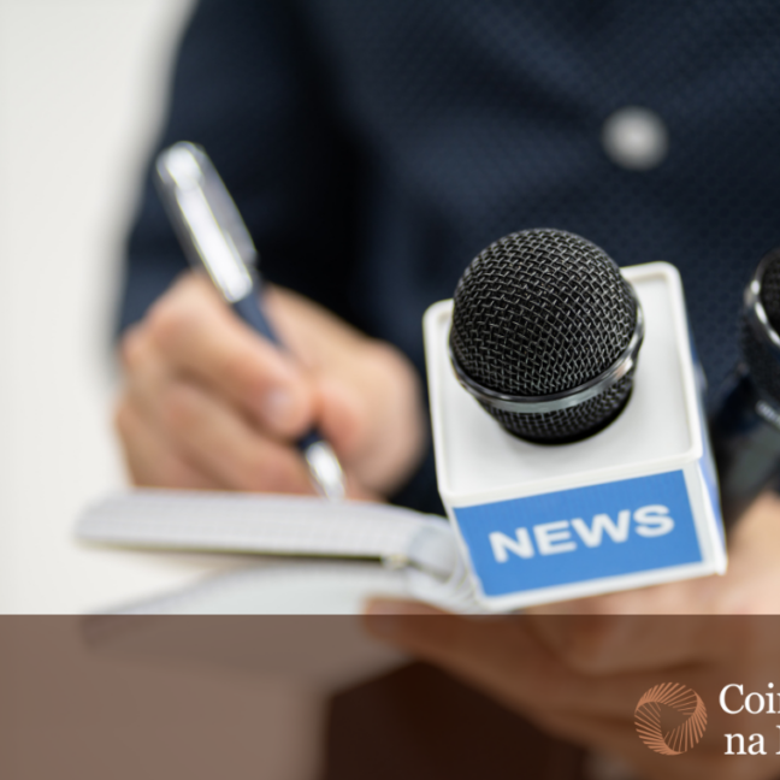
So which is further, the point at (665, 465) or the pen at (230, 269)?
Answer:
The pen at (230, 269).
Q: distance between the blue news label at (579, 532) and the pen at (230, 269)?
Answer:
21.4 cm.
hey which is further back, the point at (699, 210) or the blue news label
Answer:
The point at (699, 210).
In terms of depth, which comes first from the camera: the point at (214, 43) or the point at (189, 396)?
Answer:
The point at (189, 396).
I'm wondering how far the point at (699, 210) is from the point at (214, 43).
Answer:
25.7 cm.
